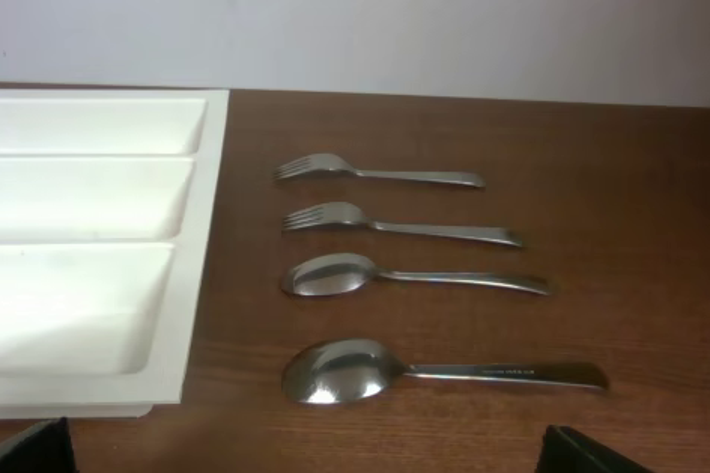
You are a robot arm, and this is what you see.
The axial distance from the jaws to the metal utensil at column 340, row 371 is 0.15 m.
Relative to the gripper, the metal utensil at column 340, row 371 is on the right.
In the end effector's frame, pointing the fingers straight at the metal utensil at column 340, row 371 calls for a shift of 0.02 m to the right and 0.10 m down.
